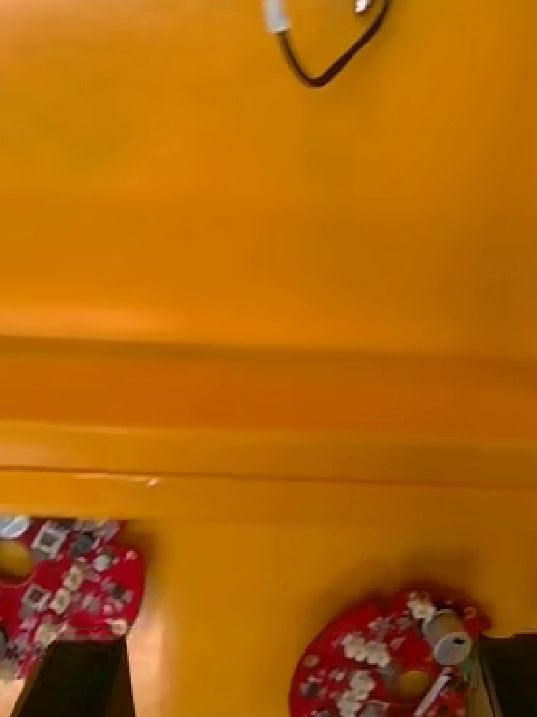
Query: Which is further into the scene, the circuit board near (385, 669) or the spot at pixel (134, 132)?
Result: The circuit board near (385, 669)
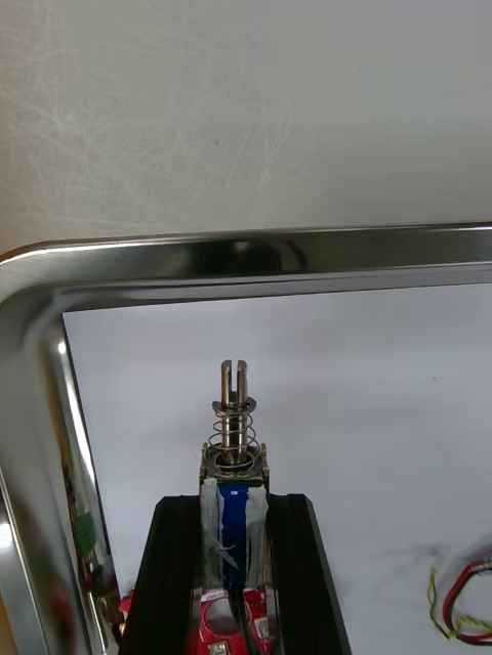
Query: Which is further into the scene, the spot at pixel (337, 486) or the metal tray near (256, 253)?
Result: The spot at pixel (337, 486)
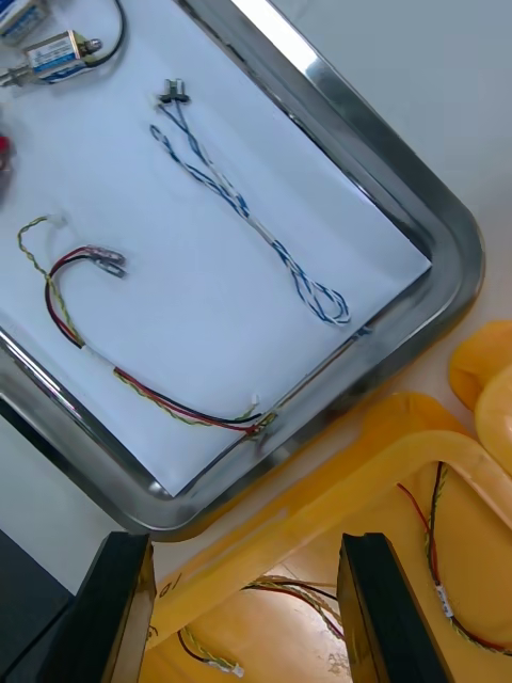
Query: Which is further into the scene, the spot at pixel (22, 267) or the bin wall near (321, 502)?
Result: The spot at pixel (22, 267)
